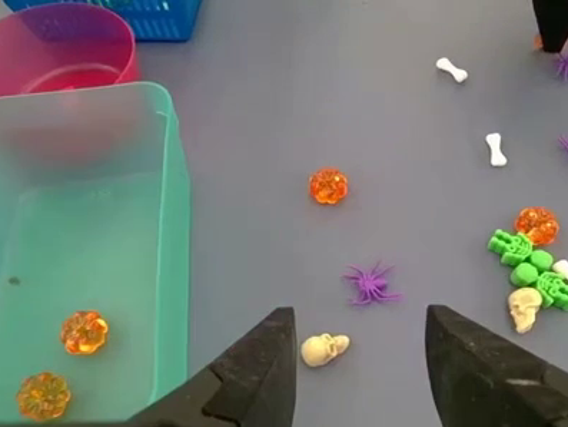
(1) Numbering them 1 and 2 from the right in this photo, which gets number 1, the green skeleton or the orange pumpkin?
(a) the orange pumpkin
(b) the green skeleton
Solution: (b) the green skeleton
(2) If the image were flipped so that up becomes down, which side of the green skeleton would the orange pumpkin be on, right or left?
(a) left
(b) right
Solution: (a) left
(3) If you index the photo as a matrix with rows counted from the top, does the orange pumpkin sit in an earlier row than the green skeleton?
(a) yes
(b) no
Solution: (a) yes
